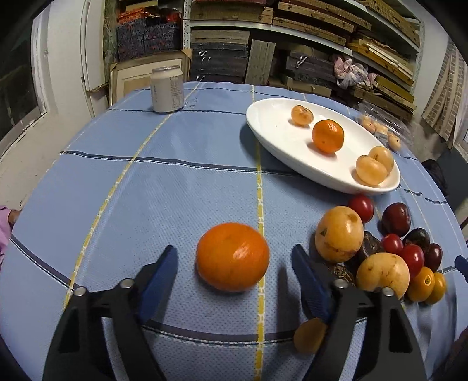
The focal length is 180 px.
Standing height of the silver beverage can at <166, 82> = 8.2 centimeters
